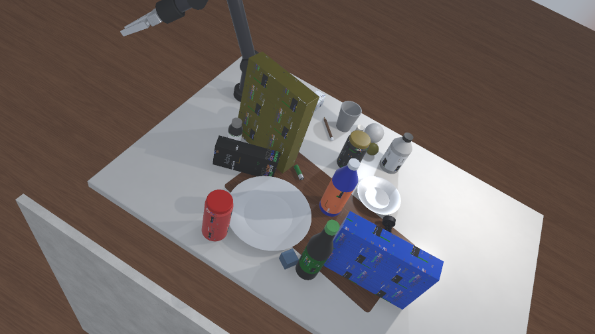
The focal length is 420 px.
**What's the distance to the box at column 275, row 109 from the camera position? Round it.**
Around 113 cm

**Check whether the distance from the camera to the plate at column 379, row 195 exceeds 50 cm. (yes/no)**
Yes

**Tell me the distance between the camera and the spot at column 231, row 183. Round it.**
Around 120 cm

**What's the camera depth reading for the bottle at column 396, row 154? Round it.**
Around 130 cm

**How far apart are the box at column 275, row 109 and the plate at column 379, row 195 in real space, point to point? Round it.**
Around 43 cm

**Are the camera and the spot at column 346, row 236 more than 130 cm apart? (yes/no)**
No

